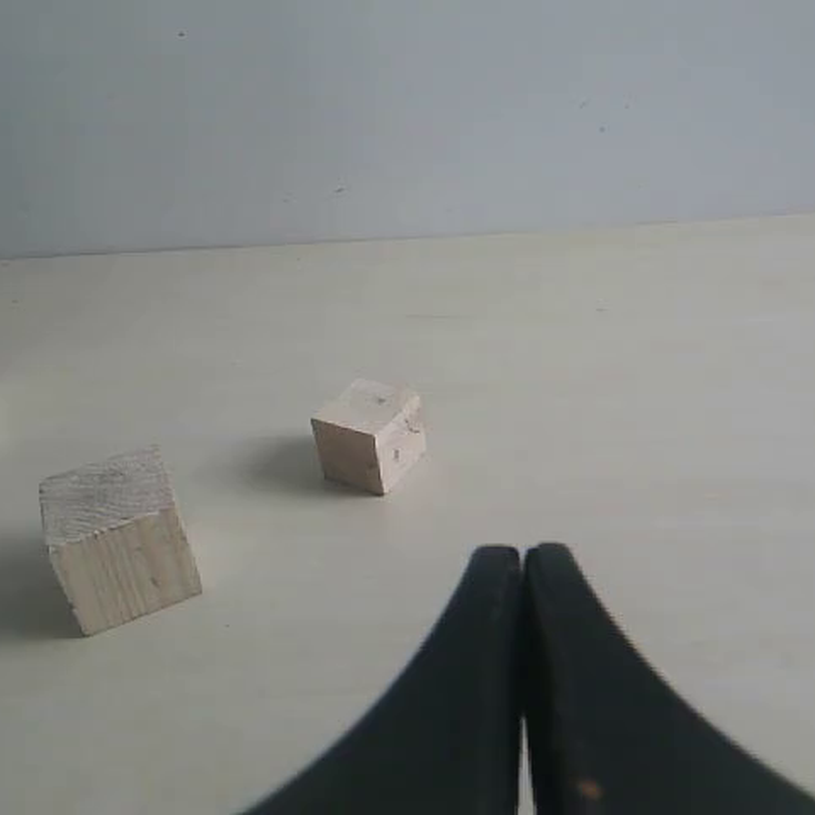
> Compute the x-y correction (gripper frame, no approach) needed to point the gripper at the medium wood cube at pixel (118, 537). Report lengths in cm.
Left: 15.8 centimeters / down: 10.6 centimeters
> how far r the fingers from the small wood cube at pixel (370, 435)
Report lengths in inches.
Around 11.3 inches
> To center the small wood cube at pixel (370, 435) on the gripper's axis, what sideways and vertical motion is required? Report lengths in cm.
Left: 6.6 centimeters / down: 9.3 centimeters
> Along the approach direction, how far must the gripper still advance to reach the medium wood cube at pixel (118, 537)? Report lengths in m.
Around 0.196 meters
